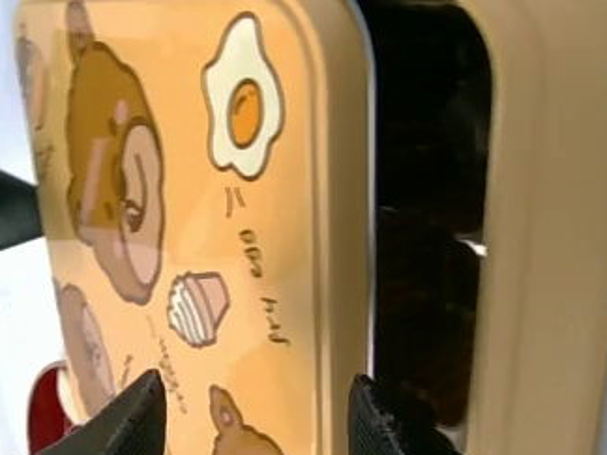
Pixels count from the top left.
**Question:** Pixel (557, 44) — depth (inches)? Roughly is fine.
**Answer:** around 5 in

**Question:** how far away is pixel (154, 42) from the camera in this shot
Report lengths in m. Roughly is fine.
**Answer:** around 0.18 m

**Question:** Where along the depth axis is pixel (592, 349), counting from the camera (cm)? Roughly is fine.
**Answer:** around 17 cm

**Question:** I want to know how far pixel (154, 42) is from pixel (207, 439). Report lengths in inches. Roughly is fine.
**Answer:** around 4 in

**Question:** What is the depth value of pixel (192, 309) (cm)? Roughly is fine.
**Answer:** around 19 cm

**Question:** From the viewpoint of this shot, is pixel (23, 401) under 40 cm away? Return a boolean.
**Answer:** false

